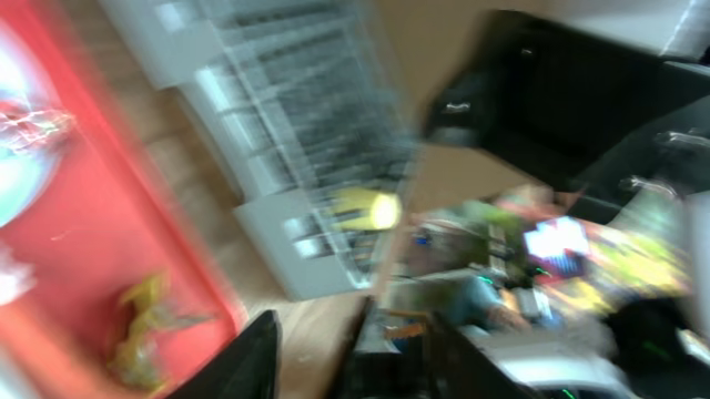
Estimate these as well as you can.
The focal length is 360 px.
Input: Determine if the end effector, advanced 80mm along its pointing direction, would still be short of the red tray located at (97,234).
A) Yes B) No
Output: A
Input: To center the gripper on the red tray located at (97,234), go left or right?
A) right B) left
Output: B
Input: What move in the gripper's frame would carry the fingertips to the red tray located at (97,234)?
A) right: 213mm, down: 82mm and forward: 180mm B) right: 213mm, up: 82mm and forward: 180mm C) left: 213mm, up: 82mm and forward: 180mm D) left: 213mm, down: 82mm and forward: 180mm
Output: D
